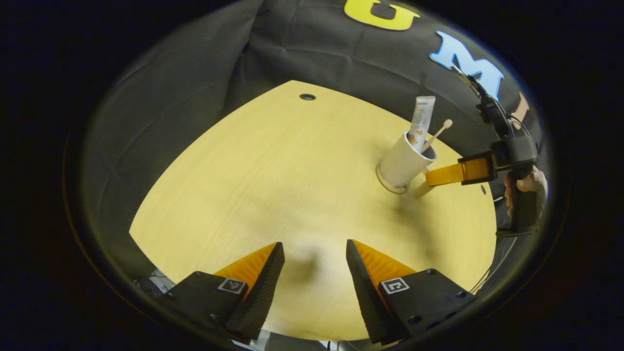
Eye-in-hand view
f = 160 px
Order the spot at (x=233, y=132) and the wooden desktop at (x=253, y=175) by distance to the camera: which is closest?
wooden desktop at (x=253, y=175)
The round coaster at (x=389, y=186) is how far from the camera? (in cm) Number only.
29.0
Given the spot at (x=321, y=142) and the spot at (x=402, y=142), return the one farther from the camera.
spot at (x=321, y=142)
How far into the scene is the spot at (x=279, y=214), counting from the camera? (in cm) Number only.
23.1
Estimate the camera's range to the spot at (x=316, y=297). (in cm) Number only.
16.7
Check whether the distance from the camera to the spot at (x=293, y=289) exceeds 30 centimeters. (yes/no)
no
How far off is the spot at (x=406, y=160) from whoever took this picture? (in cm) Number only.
23.7
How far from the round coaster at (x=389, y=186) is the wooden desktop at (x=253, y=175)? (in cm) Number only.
26.4
